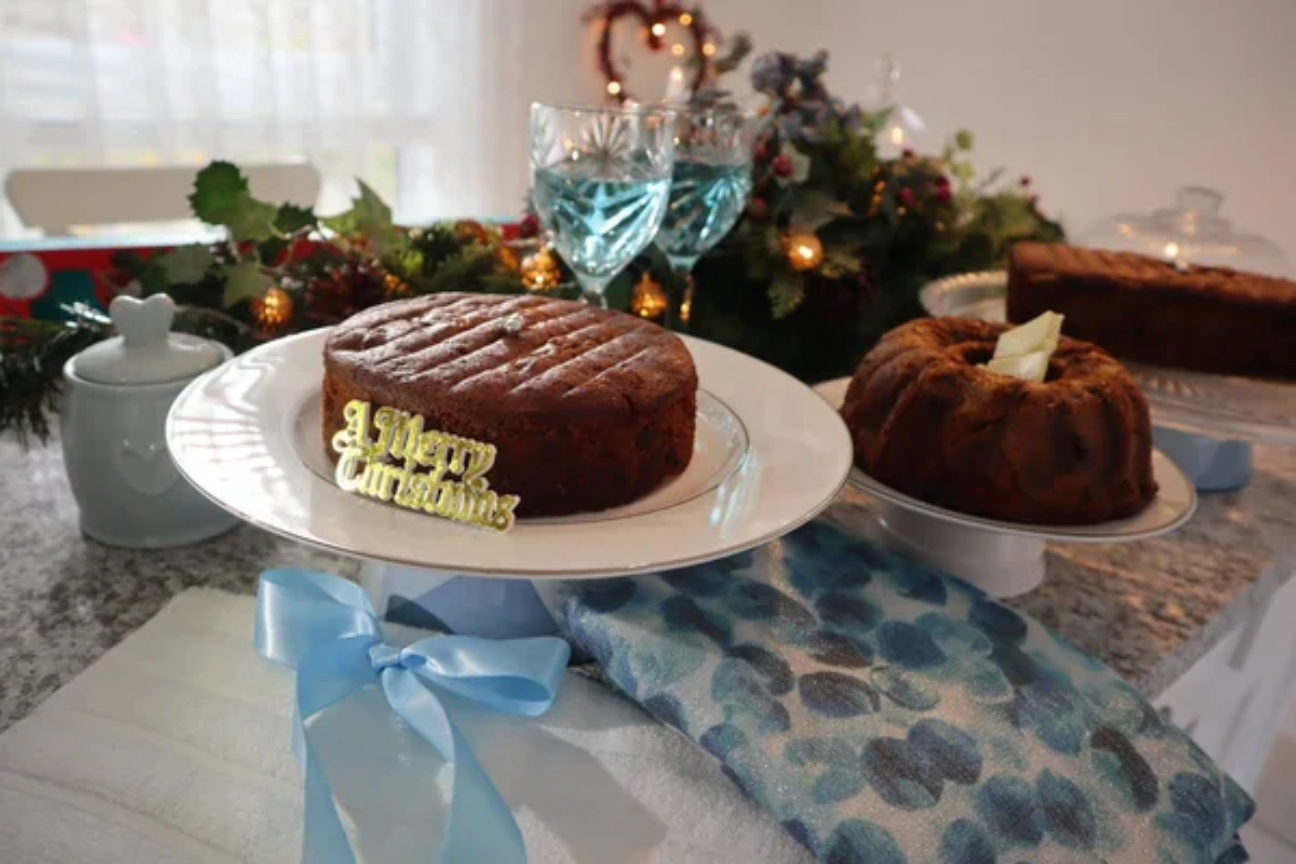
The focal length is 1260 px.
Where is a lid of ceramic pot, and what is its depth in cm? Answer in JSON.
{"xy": [147, 346], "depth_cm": 68.0}
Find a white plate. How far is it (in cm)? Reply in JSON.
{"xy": [659, 532], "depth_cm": 56.4}
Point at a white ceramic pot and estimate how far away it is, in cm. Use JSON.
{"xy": [135, 430], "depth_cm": 66.9}
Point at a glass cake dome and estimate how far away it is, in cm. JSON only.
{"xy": [1191, 236], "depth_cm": 120.6}
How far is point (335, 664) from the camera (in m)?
0.559
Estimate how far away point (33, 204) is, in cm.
141.9
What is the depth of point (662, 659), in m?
0.564
